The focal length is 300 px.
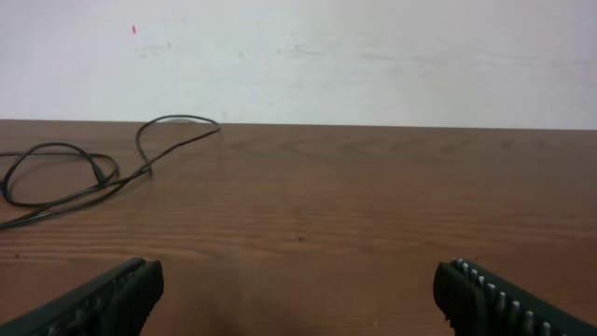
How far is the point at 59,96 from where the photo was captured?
1.806 ft

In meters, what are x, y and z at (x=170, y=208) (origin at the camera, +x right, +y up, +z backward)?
(-0.162, -0.050, -0.374)

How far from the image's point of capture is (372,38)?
556 mm

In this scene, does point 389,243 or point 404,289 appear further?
point 389,243

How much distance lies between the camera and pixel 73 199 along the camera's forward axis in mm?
376

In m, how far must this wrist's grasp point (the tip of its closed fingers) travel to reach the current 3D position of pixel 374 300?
0.220

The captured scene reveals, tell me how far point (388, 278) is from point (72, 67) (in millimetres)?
613

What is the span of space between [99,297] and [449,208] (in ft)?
1.404

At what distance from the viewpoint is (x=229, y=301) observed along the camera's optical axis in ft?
0.893

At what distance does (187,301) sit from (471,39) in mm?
642

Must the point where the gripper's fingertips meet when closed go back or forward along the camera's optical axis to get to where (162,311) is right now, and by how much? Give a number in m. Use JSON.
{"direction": "forward", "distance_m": 0.164}

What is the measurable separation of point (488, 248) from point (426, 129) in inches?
13.93

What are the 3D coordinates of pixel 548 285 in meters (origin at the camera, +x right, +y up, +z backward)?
(0.257, -0.122, -0.312)

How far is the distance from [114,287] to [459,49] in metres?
0.672

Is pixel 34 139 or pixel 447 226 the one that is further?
pixel 34 139

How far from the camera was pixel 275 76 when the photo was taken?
22.50 inches

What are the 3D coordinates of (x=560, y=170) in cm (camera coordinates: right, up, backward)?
(46.3, -0.4, -53.6)

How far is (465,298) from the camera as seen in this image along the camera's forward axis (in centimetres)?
7.8

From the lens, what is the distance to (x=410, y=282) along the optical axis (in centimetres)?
30.5

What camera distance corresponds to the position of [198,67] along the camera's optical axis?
0.550m

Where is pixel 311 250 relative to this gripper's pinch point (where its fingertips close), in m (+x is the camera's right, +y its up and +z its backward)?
(0.012, -0.056, -0.237)

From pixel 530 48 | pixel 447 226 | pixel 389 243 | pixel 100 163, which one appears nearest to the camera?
pixel 389 243

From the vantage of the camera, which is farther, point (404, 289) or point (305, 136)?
point (305, 136)

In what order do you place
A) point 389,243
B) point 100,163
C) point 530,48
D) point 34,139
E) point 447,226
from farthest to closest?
point 530,48 > point 34,139 > point 100,163 > point 447,226 > point 389,243

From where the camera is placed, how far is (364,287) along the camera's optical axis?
29.5 cm

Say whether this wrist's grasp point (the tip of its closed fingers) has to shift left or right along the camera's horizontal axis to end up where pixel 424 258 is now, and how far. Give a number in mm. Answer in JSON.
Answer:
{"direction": "right", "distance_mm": 138}

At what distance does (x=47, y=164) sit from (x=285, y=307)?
416 mm
